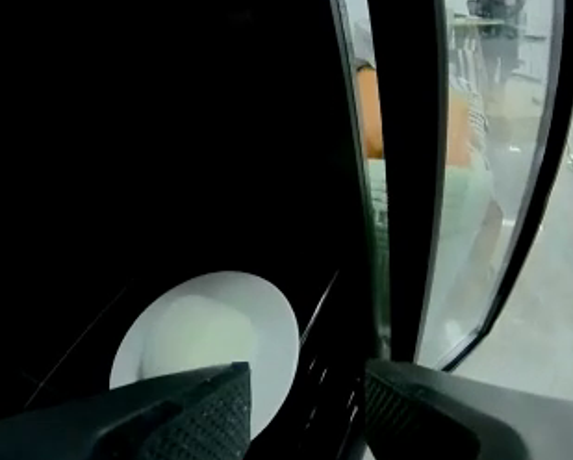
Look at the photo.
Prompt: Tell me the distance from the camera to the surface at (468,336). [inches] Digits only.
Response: 26.3

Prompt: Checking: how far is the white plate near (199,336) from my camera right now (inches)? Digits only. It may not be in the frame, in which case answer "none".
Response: 7.3

